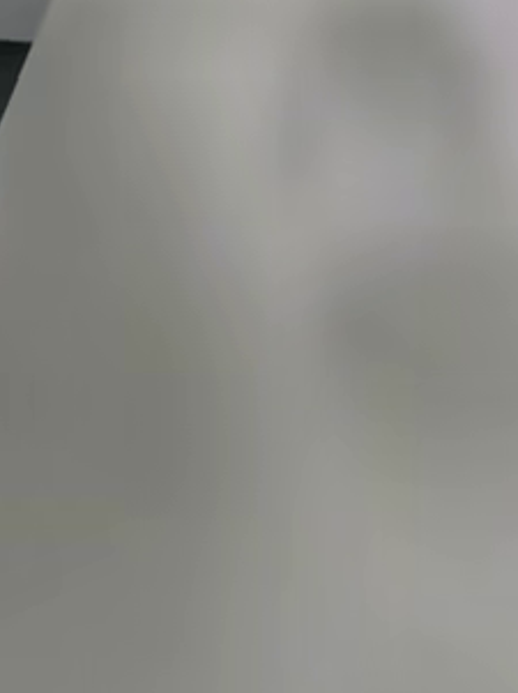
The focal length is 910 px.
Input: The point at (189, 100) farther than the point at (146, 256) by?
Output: 118 mm more distance.
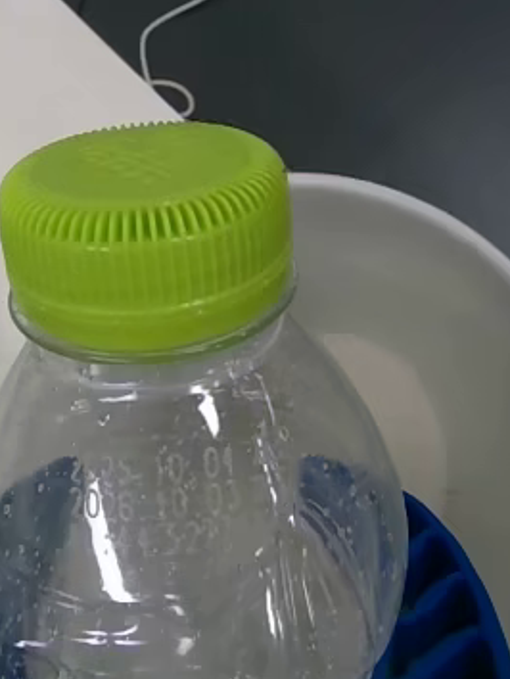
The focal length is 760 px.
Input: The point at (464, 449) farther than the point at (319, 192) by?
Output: 168 mm more distance.
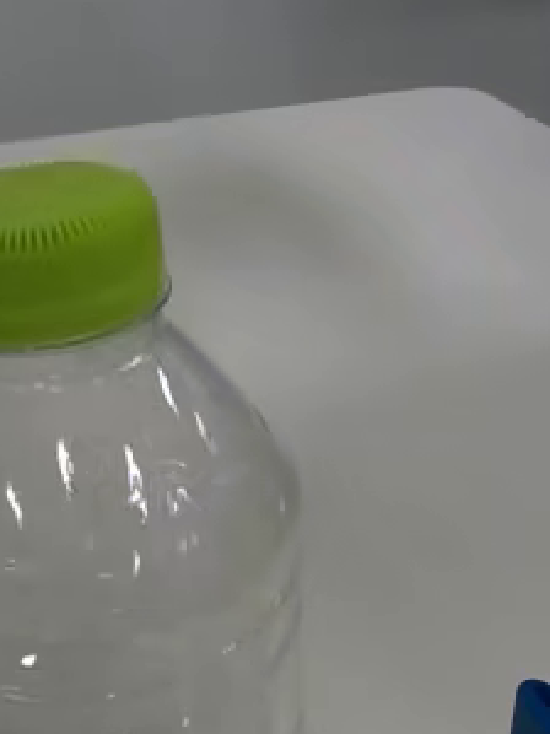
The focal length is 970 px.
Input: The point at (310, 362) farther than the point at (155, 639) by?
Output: 373 mm more distance.
